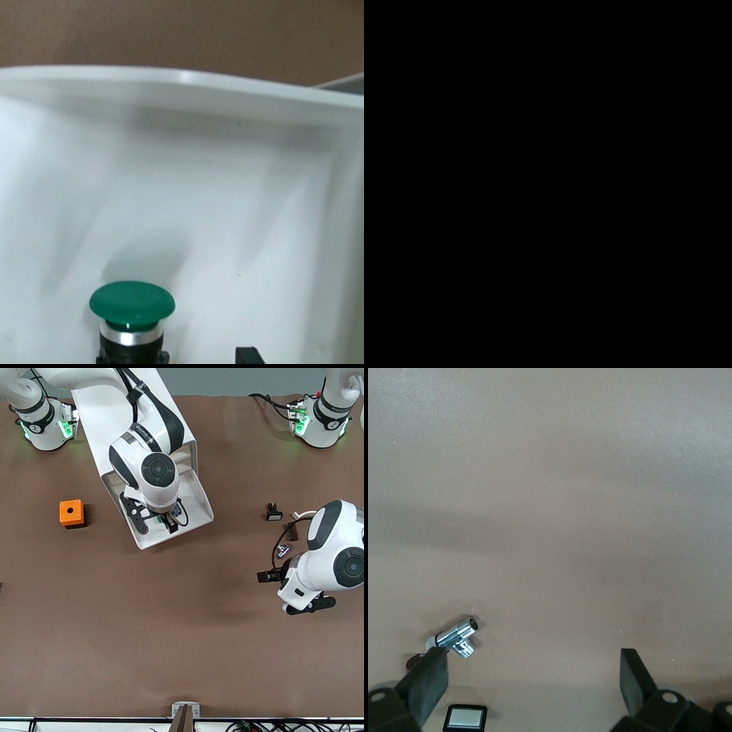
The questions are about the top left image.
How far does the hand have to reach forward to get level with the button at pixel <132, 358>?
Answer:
~0.9cm
